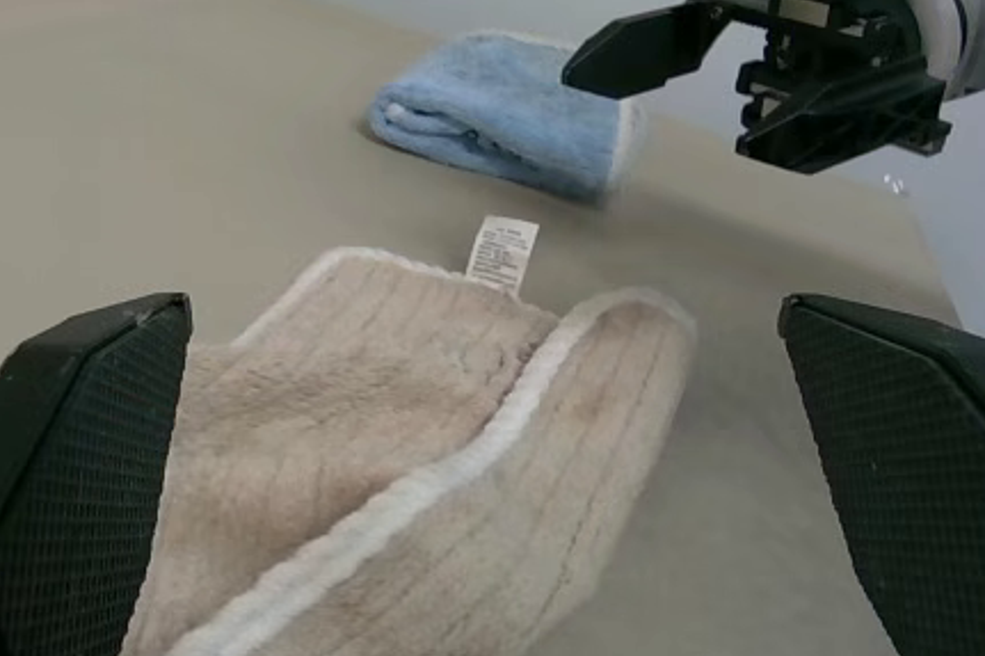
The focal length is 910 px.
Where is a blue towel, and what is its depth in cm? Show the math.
Location: (487, 108)
Opposite edges: (403, 77), (637, 142)
Span in the image = √((637 − 403)² + (142 − 77)²) = 243 px
Real span ≈ 13.7 cm
Depth = focal length × real span ÷ span in the image = 910 × 13.7 ÷ 243 = 51.3 cm
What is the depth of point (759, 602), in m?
0.255
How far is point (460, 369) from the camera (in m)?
0.319
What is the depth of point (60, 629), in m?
0.068
